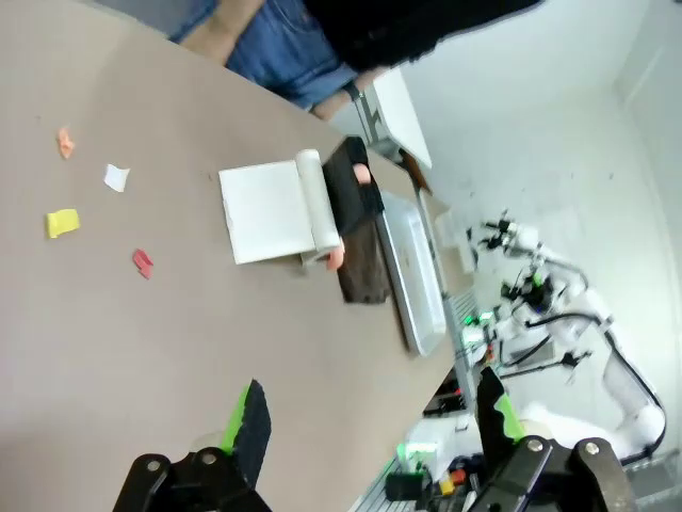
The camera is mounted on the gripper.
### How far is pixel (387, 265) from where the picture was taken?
30.7 inches

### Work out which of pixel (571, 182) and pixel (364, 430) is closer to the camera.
pixel (364, 430)

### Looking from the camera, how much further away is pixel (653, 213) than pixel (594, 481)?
105.8 inches

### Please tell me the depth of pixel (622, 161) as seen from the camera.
114.2 inches

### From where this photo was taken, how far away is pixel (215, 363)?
12.8 inches

